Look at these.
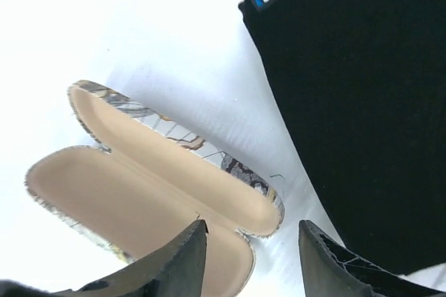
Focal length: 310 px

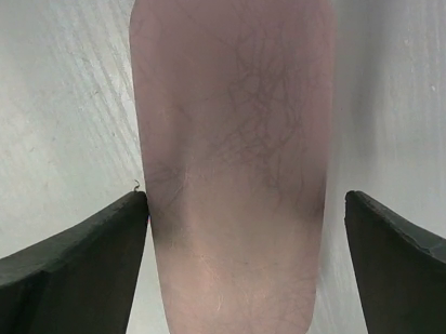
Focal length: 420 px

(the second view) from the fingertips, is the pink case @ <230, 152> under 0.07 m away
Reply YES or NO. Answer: YES.
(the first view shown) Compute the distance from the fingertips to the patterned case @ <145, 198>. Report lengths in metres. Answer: Approximately 0.088 m.
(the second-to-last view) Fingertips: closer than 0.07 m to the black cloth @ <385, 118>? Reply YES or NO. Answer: NO.
